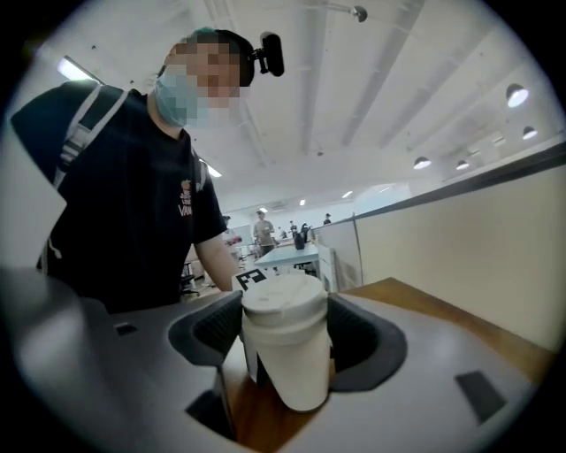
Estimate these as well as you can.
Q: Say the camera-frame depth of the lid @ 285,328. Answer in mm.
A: approx. 69 millimeters
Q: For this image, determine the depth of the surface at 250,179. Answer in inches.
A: approx. 168.7 inches
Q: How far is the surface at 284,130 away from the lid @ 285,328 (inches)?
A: approx. 145.9 inches
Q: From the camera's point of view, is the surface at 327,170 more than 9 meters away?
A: no
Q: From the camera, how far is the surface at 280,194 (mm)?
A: approx. 4330 millimeters
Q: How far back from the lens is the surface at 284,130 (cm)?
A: approx. 285.2 centimeters
